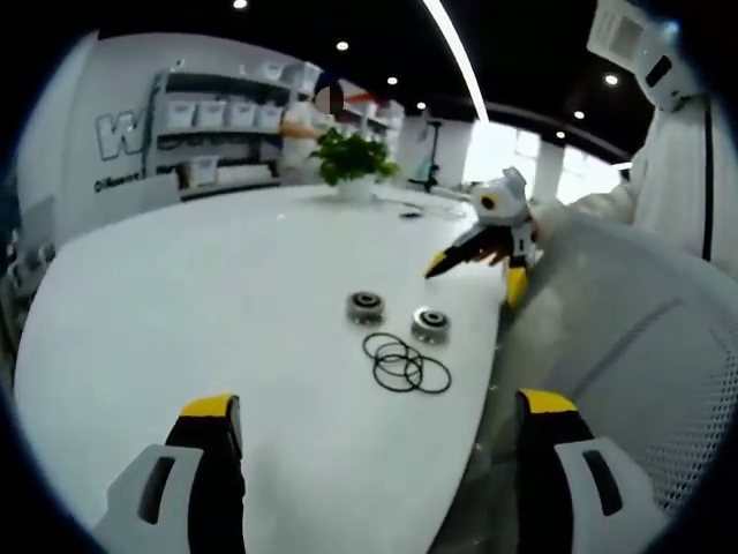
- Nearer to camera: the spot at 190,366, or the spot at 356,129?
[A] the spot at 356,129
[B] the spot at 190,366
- B
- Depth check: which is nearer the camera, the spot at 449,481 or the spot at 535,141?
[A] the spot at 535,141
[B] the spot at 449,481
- B
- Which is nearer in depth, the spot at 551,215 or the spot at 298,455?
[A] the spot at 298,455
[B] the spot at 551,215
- A
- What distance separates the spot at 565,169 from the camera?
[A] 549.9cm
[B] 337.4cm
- B
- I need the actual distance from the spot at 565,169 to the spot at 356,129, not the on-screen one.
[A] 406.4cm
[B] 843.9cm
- A
